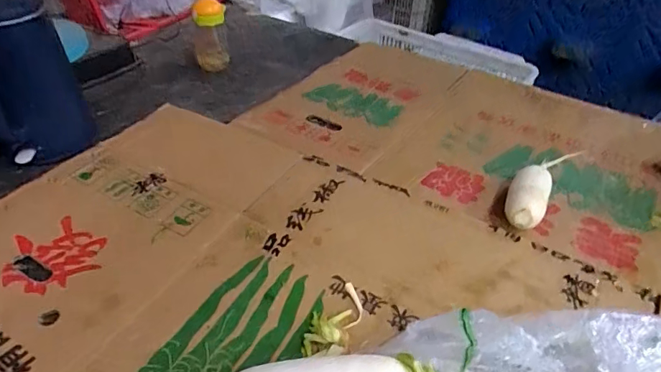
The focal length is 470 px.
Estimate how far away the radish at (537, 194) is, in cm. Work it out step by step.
Opposite edges: (567, 154), (520, 229)
True size ≈ 13.9 cm
Apparent size = √((567 − 520)² + (229 − 154)²) = 89 px
Depth = focal length × true size ÷ apparent size = 470 × 13.9 ÷ 89 = 73.4 cm
